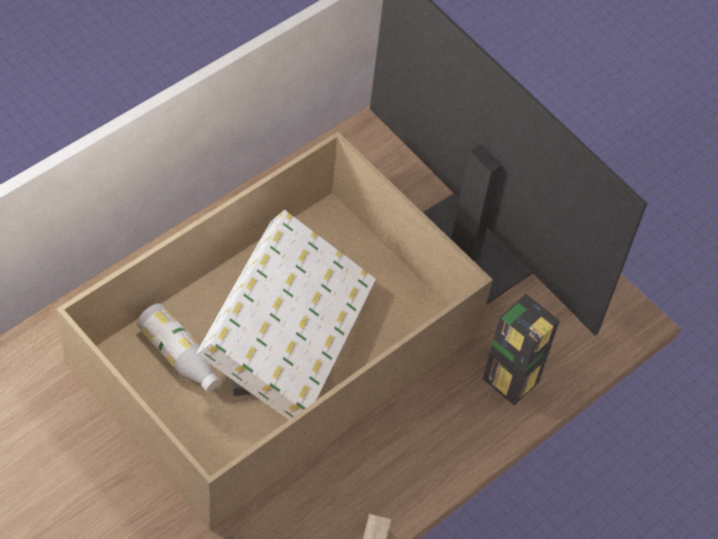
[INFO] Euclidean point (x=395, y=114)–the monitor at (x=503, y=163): 1.0 ft
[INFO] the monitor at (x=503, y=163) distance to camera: 8.8 ft
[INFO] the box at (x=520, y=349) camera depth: 8.6 ft
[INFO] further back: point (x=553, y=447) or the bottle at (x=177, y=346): Point (x=553, y=447)
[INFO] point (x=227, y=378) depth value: 8.9 ft
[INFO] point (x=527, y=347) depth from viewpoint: 8.5 ft
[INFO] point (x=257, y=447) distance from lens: 8.1 ft
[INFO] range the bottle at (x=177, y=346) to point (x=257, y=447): 1.0 ft
